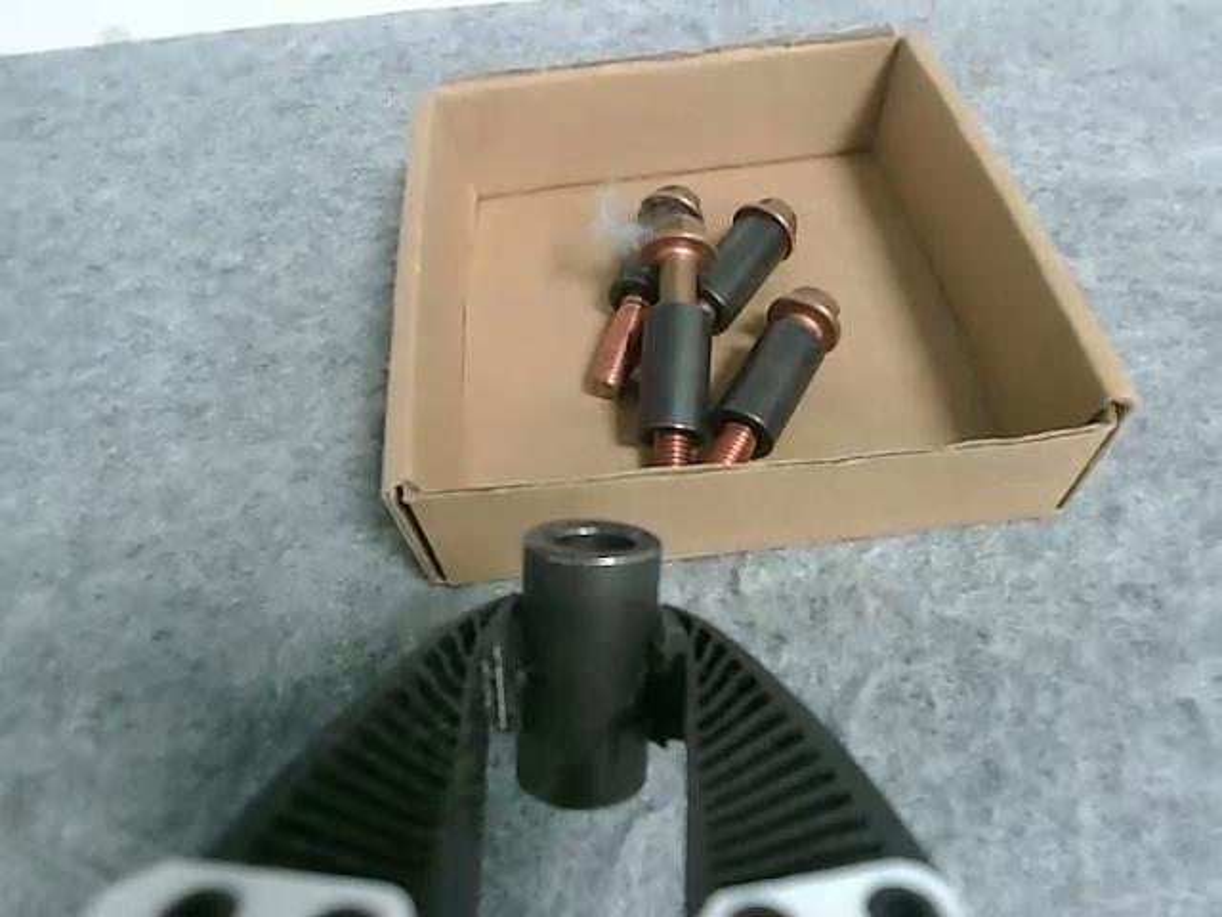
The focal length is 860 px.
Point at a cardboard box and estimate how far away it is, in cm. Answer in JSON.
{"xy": [969, 396], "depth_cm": 23.5}
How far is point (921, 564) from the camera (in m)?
0.204
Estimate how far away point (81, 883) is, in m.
0.171
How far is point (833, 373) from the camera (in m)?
0.243
